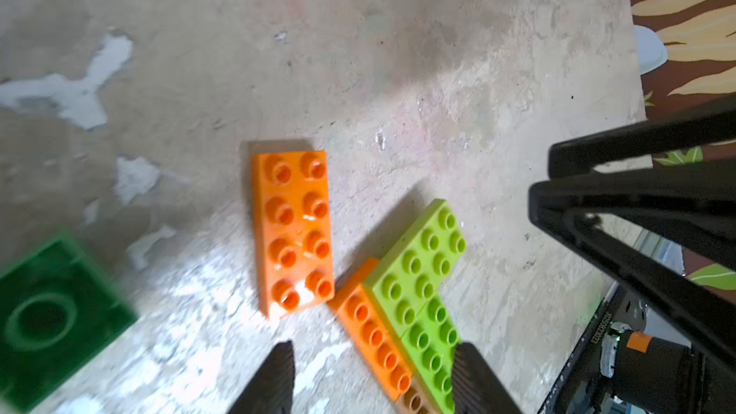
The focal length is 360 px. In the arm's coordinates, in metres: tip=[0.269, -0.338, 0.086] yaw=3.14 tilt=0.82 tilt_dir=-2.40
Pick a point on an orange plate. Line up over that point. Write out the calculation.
Orange plate: at (291, 175)
Where the gripper would land: (277, 300)
Gap right in the picture ≈ 0.004 m
Gap up in the picture ≈ 0.047 m
Picture right, in the arm's axes = (cos(yaw), sin(yaw)) = (cos(3.14), sin(3.14)) = (-1.000, 0.002)
Picture up, in the arm's axes = (-sin(yaw), cos(yaw)) = (-0.002, -1.000)
Move = gap right * picture right + gap up * picture up = 0.004 * (-1.000, 0.002) + 0.047 * (-0.002, -1.000) = (-0.004, -0.047) m
Goal = tip + move = (0.269, -0.338) + (-0.004, -0.047) = (0.265, -0.385) m
Length of the move = sqrt((-0.004)^2 + (-0.047)^2) = 0.047 m
Lined up to begin with (within 0.02 m)? 0.047 >= 0.02, so no
